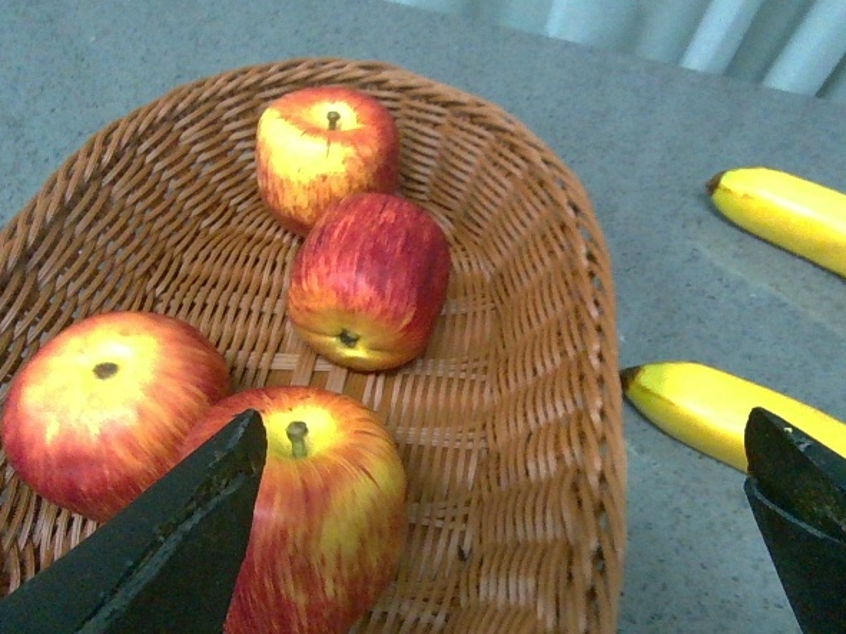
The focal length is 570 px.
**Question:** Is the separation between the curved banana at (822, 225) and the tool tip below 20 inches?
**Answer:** yes

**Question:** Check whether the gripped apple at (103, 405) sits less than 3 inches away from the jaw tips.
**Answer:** no

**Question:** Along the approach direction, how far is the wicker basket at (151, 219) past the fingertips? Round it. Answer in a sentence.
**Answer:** The forward offset of the wicker basket at (151, 219) from the gripper's fingertips along the gripper's axis is 7 inches.

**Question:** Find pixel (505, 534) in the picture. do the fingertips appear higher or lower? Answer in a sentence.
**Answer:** In the picture, the fingertips appear higher than pixel (505, 534).

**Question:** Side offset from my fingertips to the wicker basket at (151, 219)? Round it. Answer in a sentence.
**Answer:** Taken left-right from the claw, the wicker basket at (151, 219) is located 6 inches left.

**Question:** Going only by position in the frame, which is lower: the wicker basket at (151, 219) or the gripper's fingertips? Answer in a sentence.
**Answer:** In the frame, the gripper's fingertips appear lower than the wicker basket at (151, 219).

